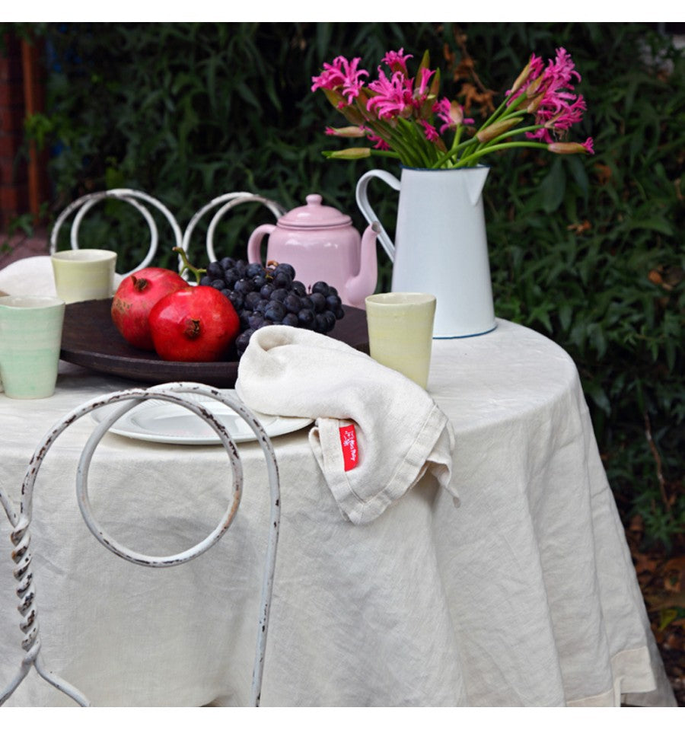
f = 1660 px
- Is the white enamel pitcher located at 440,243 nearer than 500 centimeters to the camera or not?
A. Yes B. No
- A
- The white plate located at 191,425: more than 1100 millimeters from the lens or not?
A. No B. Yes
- B
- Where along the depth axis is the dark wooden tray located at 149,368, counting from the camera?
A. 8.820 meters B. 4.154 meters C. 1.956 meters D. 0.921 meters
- C
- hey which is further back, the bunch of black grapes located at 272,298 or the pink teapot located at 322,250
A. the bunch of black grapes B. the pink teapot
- B
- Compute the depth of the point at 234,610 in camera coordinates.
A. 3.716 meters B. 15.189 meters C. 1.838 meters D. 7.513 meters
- C
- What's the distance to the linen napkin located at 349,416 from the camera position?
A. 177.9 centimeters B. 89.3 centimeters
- A
